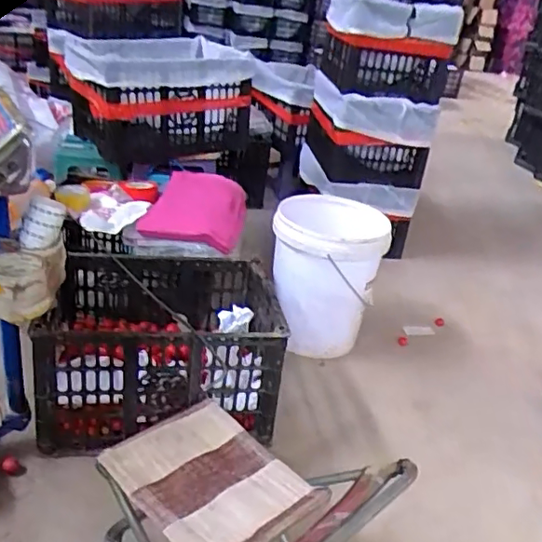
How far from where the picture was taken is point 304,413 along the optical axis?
1.318 m

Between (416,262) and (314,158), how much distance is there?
1.810ft

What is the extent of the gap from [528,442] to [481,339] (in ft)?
1.346

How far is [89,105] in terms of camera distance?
65.86 inches

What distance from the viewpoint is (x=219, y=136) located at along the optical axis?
1.856 meters

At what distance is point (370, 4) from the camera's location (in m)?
1.663

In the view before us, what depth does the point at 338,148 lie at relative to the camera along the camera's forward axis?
6.739 ft

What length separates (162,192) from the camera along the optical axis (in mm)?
1588

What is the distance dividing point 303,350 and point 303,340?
0.115ft

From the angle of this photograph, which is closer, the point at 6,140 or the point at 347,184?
the point at 6,140

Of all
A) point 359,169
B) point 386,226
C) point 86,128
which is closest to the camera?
point 386,226

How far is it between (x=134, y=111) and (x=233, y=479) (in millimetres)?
1094

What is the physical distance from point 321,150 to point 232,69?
1.857ft

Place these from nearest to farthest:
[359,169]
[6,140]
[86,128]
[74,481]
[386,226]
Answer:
[6,140] < [74,481] < [386,226] < [86,128] < [359,169]

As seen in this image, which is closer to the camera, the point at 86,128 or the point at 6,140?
the point at 6,140

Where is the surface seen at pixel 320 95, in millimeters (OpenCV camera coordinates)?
(179, -629, 2068)

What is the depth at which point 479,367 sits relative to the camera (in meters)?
1.605

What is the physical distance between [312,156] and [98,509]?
1556 millimetres

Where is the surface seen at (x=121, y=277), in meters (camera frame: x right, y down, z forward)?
(-0.370, 0.015, 1.430)

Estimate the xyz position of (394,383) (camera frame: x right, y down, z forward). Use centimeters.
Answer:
(32.0, 29.1, 149.8)

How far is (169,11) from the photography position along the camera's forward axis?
2.495 m

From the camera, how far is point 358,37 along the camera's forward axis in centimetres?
182.8

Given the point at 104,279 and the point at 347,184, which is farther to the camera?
the point at 347,184
